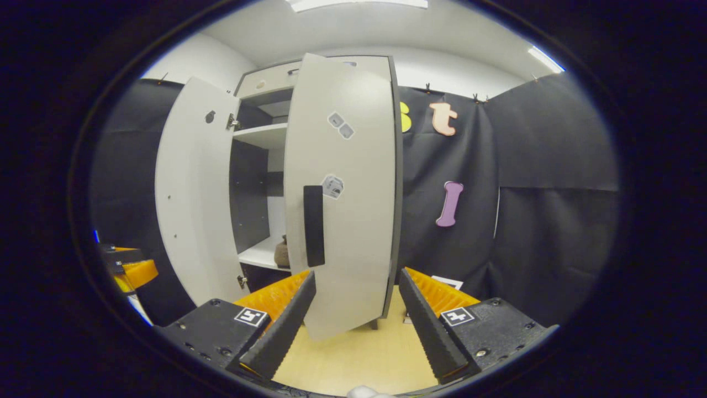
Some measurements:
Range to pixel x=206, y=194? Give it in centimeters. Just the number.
33.4
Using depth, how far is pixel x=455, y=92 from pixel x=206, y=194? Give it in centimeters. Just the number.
154.5
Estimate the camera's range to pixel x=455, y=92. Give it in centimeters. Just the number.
88.2
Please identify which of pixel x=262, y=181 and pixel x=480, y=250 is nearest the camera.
pixel x=262, y=181
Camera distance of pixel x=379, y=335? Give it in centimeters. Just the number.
46.3
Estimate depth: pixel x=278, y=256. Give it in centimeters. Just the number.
43.8
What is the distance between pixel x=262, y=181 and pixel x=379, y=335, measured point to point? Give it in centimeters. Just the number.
82.8
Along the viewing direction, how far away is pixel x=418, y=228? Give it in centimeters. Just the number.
95.1
